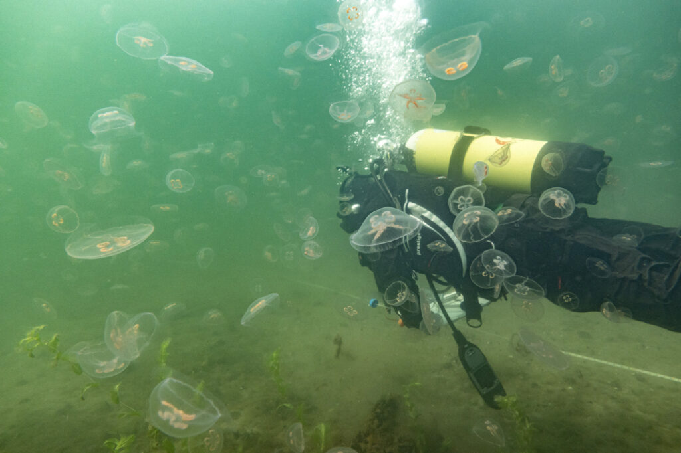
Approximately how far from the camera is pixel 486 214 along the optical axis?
3.28 metres

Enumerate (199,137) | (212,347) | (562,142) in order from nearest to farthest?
(562,142) < (212,347) < (199,137)

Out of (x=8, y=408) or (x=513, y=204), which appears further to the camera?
(x=8, y=408)

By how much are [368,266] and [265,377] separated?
2.59 m

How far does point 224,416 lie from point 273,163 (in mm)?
41423

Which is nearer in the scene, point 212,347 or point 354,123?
point 212,347

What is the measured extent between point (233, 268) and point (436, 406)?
1492 centimetres

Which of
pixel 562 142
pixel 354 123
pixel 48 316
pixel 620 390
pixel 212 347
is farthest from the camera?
pixel 354 123

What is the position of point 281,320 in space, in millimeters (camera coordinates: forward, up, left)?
(7723, -2460, 1539)

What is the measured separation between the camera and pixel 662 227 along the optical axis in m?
2.86

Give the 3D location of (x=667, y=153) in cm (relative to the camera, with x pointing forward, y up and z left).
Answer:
(2422, 602, -2680)

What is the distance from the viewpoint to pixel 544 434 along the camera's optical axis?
10.4 ft

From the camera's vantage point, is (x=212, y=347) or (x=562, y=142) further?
(x=212, y=347)

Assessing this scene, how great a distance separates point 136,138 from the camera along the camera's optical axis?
53.1 metres

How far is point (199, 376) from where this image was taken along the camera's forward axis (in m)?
4.89

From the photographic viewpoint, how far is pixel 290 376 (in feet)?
16.0

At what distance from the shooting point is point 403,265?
11.2 feet

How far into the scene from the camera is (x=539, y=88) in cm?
1858

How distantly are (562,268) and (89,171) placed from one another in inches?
2351

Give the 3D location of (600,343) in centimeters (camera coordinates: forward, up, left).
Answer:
(594, -235, -522)

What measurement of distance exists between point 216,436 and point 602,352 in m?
6.54

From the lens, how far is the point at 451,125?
69.1 ft

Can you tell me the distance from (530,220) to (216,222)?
51071mm
